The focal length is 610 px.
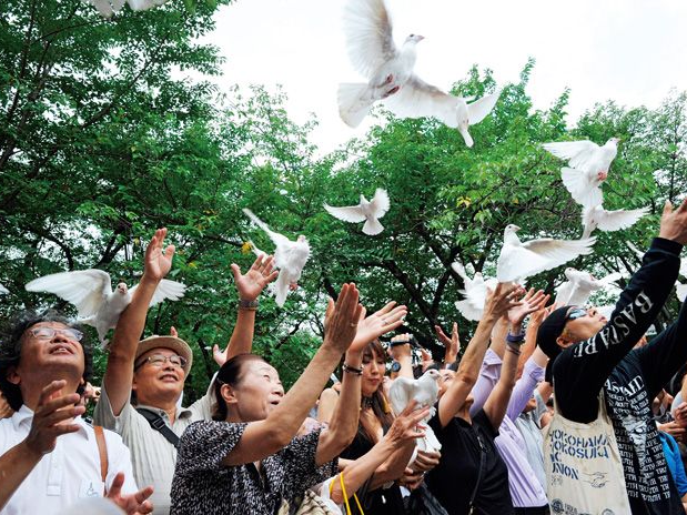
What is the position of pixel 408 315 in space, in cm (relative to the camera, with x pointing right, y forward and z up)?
(157, 1473, -140)

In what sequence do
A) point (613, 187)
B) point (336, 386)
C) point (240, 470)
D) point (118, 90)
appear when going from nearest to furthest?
point (240, 470) < point (336, 386) < point (613, 187) < point (118, 90)

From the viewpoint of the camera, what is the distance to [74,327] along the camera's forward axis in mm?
2448

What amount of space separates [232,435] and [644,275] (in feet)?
5.41

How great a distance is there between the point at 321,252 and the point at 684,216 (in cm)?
814

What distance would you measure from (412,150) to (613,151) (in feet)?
26.8

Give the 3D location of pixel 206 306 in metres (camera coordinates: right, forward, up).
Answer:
(-1.83, 8.19, -0.66)

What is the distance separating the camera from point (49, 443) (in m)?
1.68

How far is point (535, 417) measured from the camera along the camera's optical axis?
187 inches

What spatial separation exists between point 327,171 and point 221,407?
942 cm

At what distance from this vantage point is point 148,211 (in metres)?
8.87

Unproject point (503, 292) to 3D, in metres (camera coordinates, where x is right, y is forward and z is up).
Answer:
(0.82, 3.14, -0.18)

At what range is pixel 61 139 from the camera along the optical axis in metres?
8.52

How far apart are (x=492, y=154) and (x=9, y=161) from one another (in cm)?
753

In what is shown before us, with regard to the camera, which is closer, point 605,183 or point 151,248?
point 151,248

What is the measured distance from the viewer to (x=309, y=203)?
1124cm

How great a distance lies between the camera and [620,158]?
964 cm

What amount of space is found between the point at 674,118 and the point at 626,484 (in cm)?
1506

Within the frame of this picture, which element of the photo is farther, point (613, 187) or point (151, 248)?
point (613, 187)

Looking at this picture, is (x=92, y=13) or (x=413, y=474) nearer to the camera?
(x=413, y=474)

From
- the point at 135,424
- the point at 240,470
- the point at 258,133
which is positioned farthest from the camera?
the point at 258,133

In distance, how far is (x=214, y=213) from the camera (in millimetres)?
8656

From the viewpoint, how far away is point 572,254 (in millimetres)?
4097
